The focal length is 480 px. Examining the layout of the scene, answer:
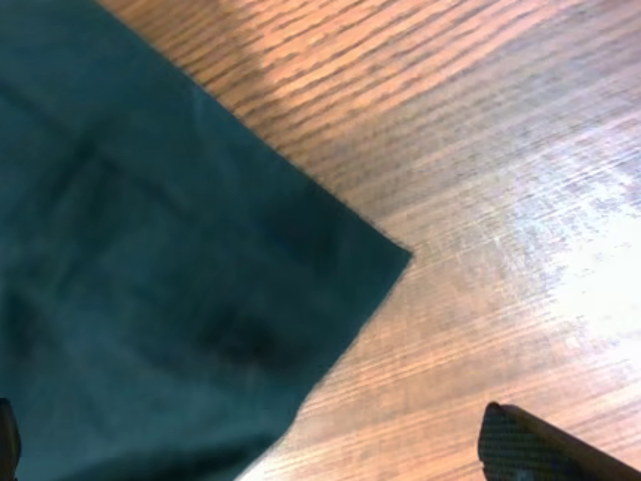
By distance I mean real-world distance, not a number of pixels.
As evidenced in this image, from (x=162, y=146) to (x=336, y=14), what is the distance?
0.058 m

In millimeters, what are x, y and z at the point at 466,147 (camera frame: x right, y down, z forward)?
(41, -26, 142)

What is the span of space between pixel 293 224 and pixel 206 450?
0.286 feet

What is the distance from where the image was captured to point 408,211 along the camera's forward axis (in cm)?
14.6

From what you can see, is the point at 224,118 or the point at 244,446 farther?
the point at 244,446

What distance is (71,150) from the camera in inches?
5.07

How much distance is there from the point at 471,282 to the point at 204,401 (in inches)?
3.72

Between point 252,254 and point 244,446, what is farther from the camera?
point 244,446

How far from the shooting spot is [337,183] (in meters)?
0.141

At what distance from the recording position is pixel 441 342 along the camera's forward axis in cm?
16.1

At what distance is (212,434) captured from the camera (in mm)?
162

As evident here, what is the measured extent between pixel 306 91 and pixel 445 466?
139mm

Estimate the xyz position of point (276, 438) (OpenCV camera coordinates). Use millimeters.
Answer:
(-16, 70, 167)

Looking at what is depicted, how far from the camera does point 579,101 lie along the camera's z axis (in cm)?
14.1

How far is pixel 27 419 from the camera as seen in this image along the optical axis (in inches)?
6.08

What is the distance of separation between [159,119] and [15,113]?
0.132ft

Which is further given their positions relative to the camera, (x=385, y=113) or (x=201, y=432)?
(x=201, y=432)

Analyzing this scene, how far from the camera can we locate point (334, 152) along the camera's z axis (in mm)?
138

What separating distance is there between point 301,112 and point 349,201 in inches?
1.14

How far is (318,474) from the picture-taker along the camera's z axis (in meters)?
0.174

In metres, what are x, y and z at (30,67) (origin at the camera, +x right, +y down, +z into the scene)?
(-0.077, -0.046, 0.120)
